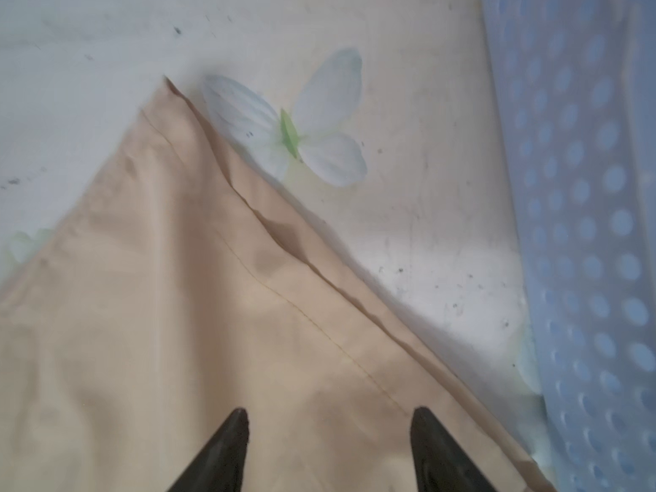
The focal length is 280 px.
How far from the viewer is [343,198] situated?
17.8cm

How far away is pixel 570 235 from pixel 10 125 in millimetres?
343

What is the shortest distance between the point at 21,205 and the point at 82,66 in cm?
9.7

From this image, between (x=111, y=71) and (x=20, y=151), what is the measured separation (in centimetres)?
8.2

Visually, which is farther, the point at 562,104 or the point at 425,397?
the point at 425,397

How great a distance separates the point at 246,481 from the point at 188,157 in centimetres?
19.3

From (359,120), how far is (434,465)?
168mm

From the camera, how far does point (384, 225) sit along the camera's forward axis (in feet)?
0.57

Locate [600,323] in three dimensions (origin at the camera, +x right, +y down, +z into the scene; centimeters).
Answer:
(10.9, 2.9, 11.1)

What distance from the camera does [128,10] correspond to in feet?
0.66

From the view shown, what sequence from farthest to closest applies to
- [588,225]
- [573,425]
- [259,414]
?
1. [259,414]
2. [573,425]
3. [588,225]

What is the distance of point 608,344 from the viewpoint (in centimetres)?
10.8

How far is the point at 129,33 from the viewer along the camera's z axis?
0.656 ft

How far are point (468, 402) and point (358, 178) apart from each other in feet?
0.46

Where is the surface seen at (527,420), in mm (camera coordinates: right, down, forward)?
(117, 95, 159)

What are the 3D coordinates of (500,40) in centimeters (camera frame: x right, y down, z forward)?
(9.6, -10.7, 16.3)

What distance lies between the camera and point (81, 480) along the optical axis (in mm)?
174

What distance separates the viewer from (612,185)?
99mm

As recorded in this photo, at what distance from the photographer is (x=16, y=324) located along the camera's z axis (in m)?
0.19

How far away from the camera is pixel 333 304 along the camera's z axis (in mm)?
172

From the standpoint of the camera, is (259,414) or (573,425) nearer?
(573,425)

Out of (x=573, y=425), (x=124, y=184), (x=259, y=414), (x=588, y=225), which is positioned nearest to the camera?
(x=588, y=225)

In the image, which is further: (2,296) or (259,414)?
(2,296)
